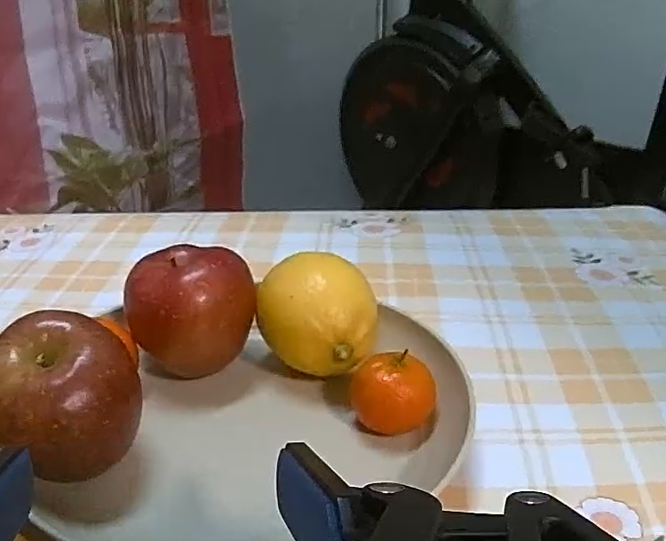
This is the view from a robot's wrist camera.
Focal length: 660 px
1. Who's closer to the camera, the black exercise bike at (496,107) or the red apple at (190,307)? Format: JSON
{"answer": "red apple"}
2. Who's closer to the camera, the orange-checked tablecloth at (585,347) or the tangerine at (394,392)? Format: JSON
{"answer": "tangerine"}
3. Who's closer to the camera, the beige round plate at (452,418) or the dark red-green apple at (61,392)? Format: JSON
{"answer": "dark red-green apple"}
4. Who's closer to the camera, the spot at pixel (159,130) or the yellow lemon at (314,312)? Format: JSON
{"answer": "yellow lemon at (314,312)"}
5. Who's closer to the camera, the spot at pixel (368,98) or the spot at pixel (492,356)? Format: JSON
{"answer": "spot at pixel (492,356)"}
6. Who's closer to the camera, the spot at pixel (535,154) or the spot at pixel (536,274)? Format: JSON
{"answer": "spot at pixel (536,274)"}
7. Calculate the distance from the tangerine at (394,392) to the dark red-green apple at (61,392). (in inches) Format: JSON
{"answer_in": 5.0}
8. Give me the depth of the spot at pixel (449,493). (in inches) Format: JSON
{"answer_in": 9.6}
